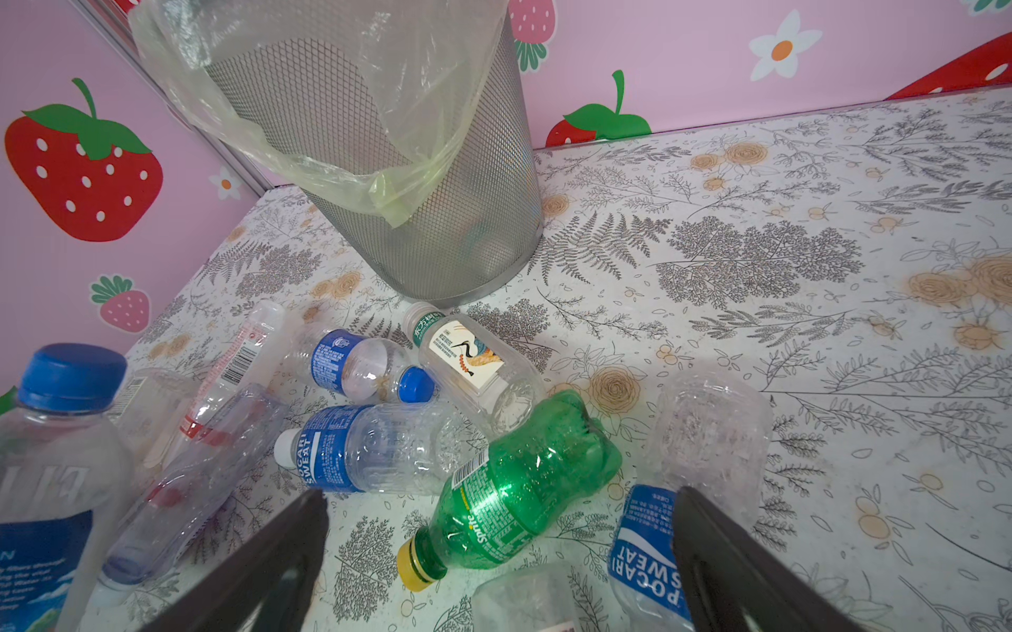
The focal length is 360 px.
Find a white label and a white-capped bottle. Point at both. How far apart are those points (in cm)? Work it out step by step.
White label: at (455, 343), depth ≈ 28.6 cm
White-capped bottle: at (486, 378), depth ≈ 25.1 cm
Difference across the image ≈ 3.3 cm
Depth difference = 28.6 - 25.1 = 3.5 cm
Total distance = √(difference across the image² + depth difference²) = √(3.3² + 3.5²) = 4.8 cm
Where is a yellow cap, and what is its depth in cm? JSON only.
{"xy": [416, 580], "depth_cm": 23.0}
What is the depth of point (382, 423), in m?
0.27
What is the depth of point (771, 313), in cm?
28.5
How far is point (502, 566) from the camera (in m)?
0.24
